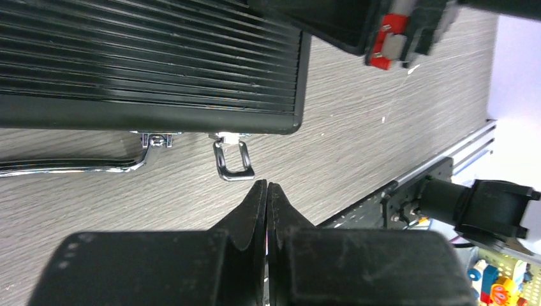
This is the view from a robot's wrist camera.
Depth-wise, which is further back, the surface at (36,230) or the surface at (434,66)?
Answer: The surface at (434,66).
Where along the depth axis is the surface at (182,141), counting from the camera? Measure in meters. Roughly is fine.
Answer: Approximately 0.22 m.
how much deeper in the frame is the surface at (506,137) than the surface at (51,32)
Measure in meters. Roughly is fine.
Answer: Approximately 0.48 m.
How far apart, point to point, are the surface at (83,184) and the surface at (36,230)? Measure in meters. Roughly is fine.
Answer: Approximately 0.04 m.
